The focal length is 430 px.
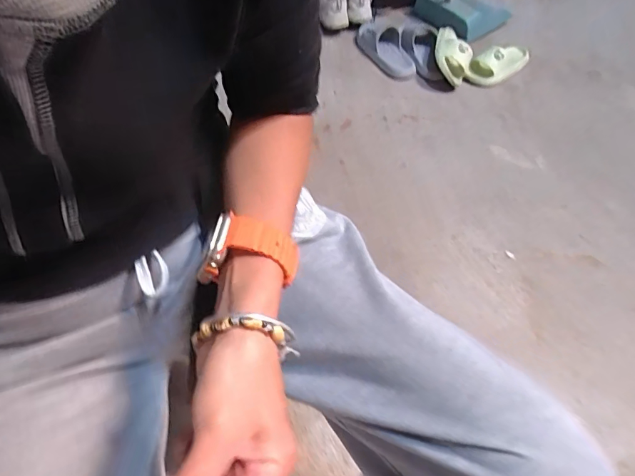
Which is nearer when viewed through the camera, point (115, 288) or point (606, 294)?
point (115, 288)

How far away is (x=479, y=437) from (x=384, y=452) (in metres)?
0.088

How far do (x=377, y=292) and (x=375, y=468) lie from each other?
14.7 cm

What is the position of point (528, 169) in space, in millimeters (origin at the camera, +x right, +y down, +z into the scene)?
(499, -161, 1012)

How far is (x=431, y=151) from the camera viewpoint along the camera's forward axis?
105.7cm

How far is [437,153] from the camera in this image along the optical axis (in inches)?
41.45

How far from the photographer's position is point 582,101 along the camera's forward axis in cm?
111.4

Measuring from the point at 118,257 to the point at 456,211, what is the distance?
2.584ft

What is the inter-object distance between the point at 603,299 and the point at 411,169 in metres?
0.474

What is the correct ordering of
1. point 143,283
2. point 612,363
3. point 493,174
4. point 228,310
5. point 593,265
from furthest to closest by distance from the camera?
point 493,174
point 593,265
point 612,363
point 143,283
point 228,310

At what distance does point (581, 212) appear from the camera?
3.091 feet

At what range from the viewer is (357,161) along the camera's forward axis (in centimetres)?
107.8

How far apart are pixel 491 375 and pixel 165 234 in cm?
25.6

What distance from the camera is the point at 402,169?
102.4cm

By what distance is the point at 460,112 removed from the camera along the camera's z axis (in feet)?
3.722

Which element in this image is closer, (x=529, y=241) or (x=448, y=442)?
(x=448, y=442)

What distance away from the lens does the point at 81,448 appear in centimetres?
32.9

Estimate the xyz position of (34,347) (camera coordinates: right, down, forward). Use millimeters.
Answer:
(-222, 86, 335)

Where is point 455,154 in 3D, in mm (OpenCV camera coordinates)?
(341, -205, 1057)

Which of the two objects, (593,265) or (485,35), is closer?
(593,265)

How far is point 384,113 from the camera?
1123 millimetres

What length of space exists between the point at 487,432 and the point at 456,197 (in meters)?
0.771

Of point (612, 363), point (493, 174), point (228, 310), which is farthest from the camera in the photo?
point (493, 174)
